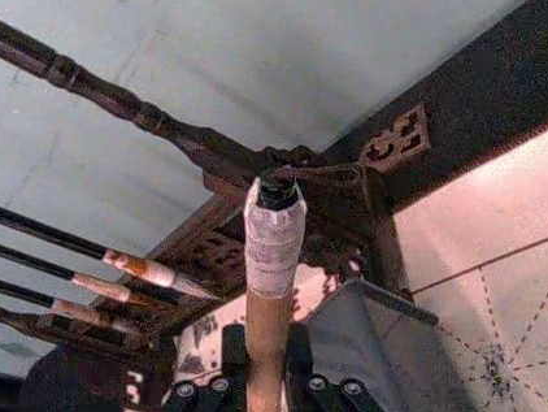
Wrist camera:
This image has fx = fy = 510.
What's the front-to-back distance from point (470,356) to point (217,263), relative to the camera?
8.0 centimeters
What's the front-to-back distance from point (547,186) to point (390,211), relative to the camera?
7.4 centimeters
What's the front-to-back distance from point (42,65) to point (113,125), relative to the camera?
19.8 centimeters
